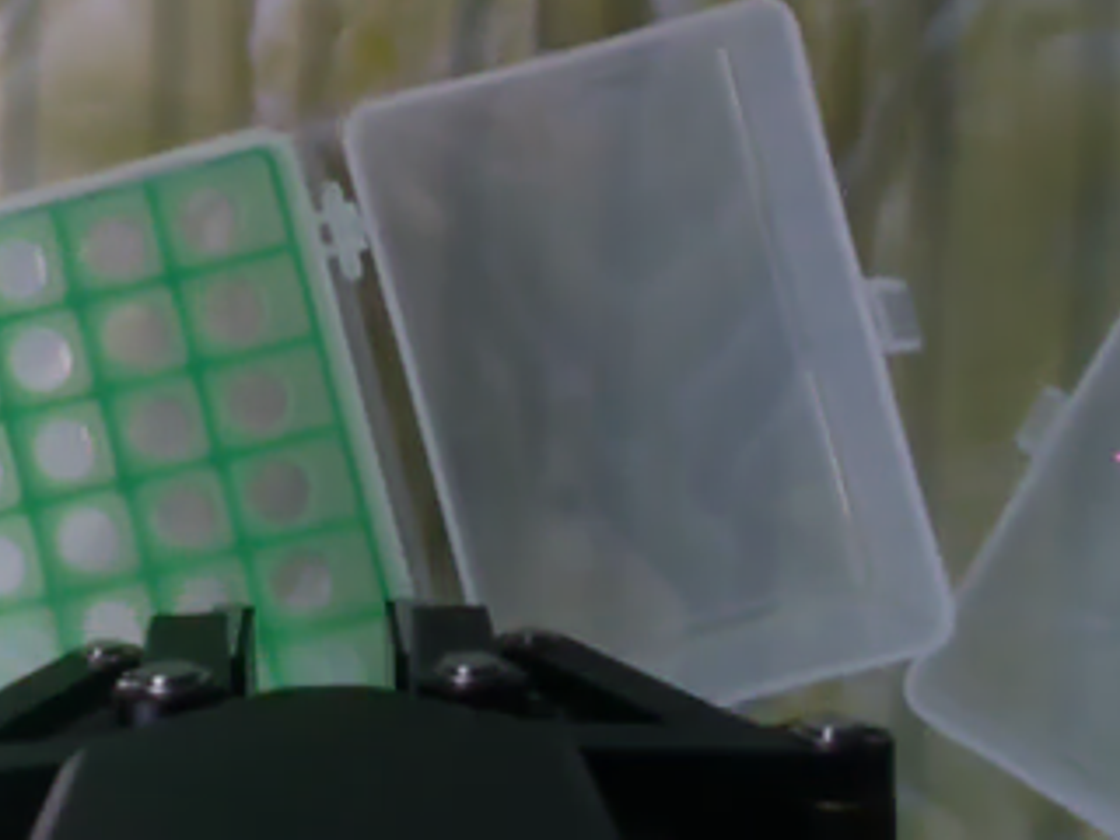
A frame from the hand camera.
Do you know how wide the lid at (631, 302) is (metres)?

0.120 metres

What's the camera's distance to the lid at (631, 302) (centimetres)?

41.5 centimetres

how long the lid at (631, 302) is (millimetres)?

175 millimetres

